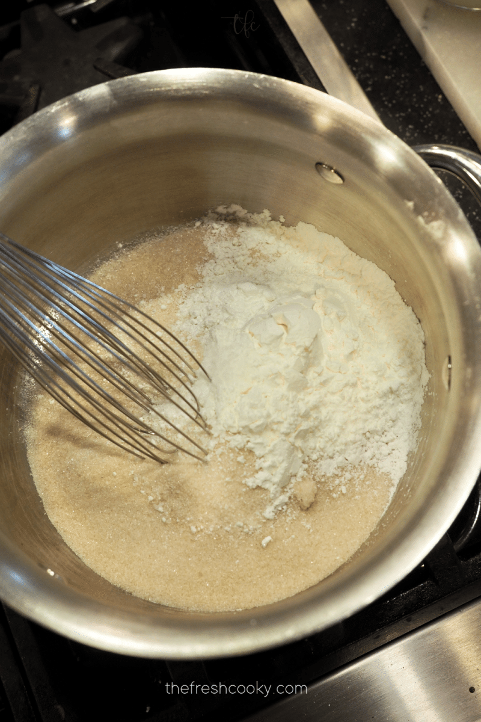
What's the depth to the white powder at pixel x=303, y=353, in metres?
I'd estimate 0.340 metres.
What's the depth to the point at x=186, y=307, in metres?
I'd estimate 0.377 metres.
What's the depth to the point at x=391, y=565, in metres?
I'd estimate 0.281 metres.
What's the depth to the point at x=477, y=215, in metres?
I'd estimate 0.408 metres.
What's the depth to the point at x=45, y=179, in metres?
I'd estimate 0.336 metres.
